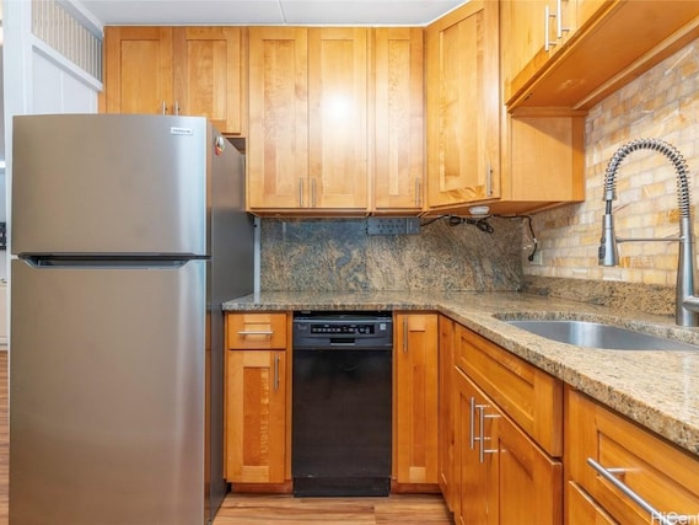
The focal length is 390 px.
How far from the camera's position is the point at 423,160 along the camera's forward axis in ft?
6.88

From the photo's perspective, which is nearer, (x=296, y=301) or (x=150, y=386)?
(x=150, y=386)

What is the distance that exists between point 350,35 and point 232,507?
2370 millimetres

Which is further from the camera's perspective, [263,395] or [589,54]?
[263,395]

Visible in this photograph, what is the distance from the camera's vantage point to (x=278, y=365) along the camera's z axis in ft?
5.91

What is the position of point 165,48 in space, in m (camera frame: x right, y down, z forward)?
(-0.97, -1.13, 2.10)

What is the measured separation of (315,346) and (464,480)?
0.80 meters

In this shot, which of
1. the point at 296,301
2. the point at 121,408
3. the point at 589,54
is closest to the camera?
the point at 589,54

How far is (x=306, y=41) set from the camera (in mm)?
2078

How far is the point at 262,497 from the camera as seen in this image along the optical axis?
1844mm

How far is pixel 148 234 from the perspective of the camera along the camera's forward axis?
155 centimetres

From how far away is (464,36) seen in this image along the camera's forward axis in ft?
6.16

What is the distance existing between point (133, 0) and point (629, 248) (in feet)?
8.16

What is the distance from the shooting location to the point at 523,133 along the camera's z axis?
5.69 ft

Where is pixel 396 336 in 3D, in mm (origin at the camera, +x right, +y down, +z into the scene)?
(216, 339, 1807)

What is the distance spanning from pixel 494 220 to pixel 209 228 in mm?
1630

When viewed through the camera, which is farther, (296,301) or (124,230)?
(296,301)

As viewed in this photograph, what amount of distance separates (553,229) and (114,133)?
2.05 metres

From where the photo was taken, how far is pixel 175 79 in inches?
82.8

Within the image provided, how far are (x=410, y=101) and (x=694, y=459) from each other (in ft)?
6.45

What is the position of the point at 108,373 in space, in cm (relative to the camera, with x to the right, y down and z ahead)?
(-93, 43, 154)

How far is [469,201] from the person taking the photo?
6.14 feet

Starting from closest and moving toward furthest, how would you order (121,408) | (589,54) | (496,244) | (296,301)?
(589,54) < (121,408) < (296,301) < (496,244)
